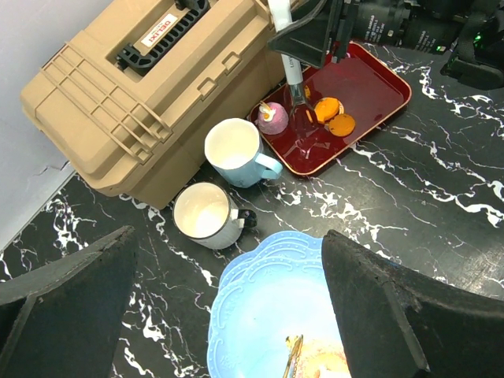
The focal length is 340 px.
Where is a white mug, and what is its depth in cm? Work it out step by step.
Pixel: (211, 220)
Endpoints: (194, 241), (227, 195)
Apparent span = sqrt((227 - 194)^2 + (241 - 195)^2) = 57 px
Physical span: about 8.0 cm
Distance from the camera = focal length * physical span / apparent span = 340 * 8.0 / 57 = 47.7 cm
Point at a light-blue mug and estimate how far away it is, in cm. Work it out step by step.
Pixel: (234, 146)
Endpoints: (218, 123), (257, 181)
Apparent span = sqrt((257 - 218)^2 + (181 - 123)^2) = 70 px
Physical span: about 10.9 cm
Distance from the camera = focal length * physical span / apparent span = 340 * 10.9 / 70 = 52.9 cm
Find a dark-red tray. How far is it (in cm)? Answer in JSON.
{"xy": [373, 92], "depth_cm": 58.2}
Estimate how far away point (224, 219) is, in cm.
48.0
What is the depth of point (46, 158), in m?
0.664
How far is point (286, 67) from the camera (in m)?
0.475
